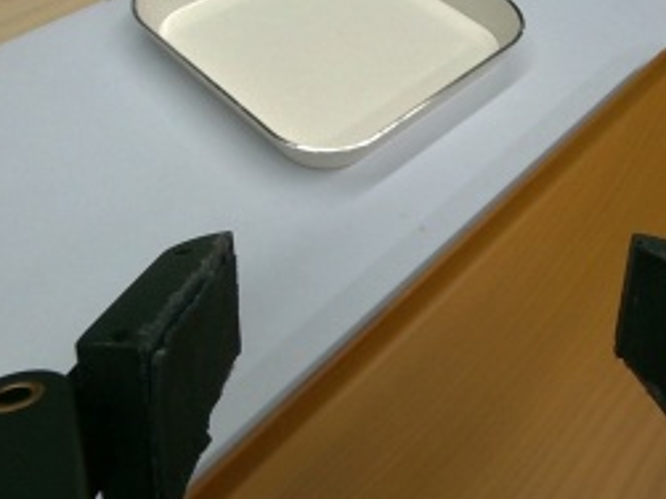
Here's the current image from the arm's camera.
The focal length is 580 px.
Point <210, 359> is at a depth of 0.086 m.
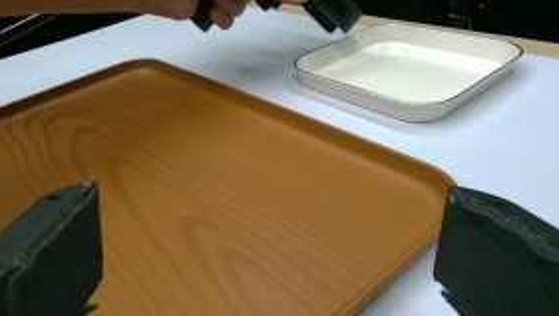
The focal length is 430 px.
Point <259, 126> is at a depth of 0.341 m.
